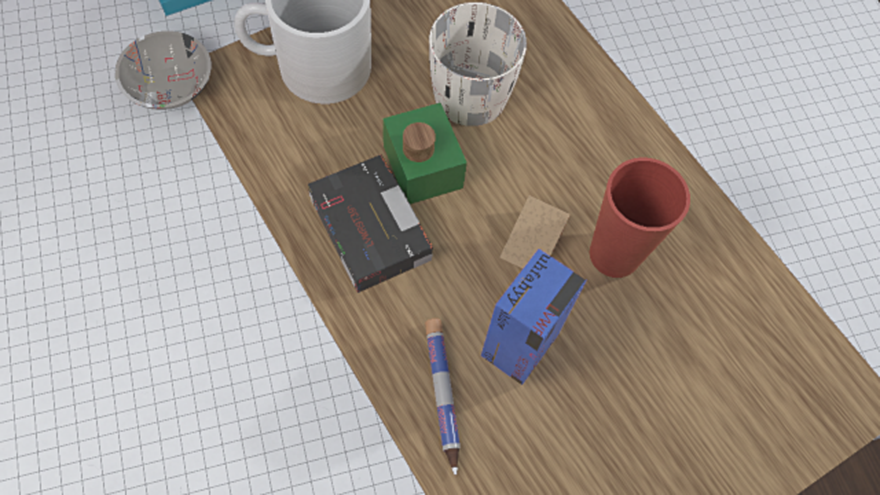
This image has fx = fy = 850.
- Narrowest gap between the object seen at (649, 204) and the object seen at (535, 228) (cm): 2.5
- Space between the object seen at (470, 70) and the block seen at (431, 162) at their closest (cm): 1.0
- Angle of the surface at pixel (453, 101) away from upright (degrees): 6
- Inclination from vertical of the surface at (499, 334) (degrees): 0
